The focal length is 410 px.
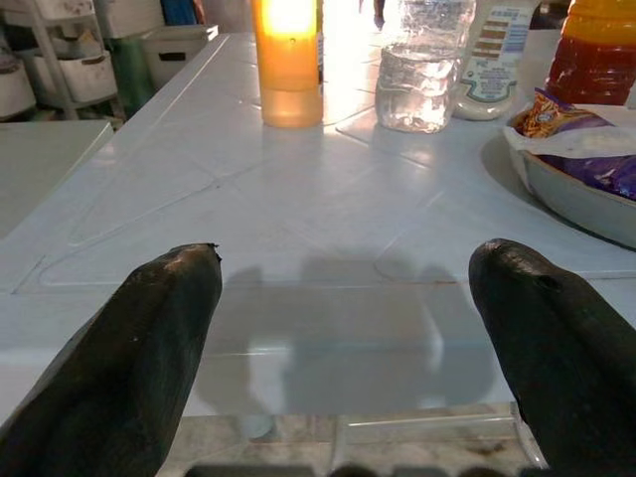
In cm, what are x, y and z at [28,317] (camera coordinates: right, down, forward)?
(-11.2, 3.1, 15.1)

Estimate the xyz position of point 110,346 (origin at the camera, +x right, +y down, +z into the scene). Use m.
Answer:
(-0.032, 0.017, 0.060)

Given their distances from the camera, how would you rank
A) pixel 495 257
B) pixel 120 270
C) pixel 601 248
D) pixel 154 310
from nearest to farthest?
pixel 154 310
pixel 495 257
pixel 120 270
pixel 601 248

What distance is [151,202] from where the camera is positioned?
0.749 feet

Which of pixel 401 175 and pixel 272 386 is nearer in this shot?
pixel 272 386

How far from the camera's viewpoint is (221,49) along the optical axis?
2.055ft

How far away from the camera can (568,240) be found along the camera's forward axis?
0.202 metres

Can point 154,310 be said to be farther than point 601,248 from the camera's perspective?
No

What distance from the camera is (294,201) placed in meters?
0.230

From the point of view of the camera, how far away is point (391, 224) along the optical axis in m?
0.211

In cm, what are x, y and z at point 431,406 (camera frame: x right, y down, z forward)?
(4.2, 6.7, 15.8)

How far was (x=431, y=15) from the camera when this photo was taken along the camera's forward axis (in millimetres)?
275

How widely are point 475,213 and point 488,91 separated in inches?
6.44

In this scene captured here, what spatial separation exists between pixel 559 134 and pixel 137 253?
237 millimetres

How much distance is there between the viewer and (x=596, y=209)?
0.189m

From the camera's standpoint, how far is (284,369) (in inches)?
5.71

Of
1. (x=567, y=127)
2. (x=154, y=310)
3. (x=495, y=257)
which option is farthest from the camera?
(x=567, y=127)

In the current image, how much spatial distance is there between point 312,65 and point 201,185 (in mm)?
138

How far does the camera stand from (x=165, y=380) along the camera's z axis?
70 mm

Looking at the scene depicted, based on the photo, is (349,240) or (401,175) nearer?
(349,240)

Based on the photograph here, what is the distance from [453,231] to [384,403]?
0.095 metres

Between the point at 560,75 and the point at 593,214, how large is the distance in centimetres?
21.9

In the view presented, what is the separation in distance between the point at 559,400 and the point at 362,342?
0.082m
